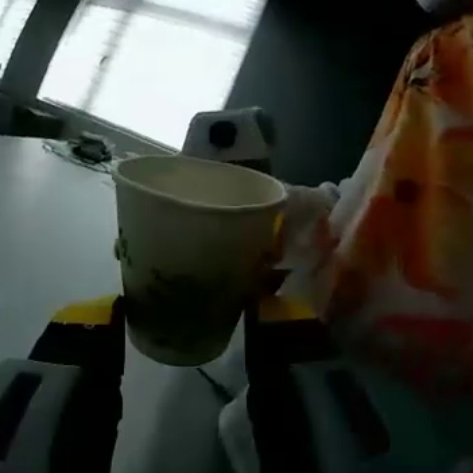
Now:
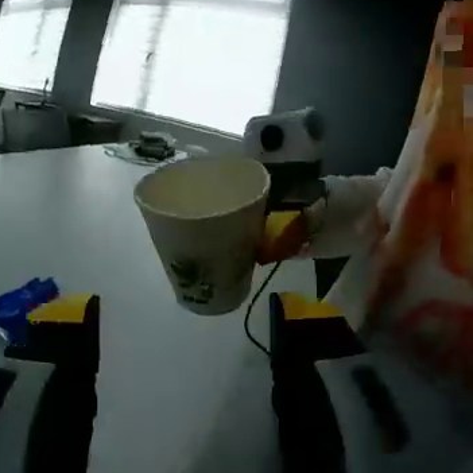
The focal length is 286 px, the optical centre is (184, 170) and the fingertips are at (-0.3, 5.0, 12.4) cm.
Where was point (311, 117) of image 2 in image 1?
[265, 117]
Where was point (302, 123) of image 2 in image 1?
[255, 119]
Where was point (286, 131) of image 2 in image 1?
[239, 126]
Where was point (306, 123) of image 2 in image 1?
[259, 120]
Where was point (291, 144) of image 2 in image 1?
[244, 140]
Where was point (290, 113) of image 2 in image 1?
[243, 110]
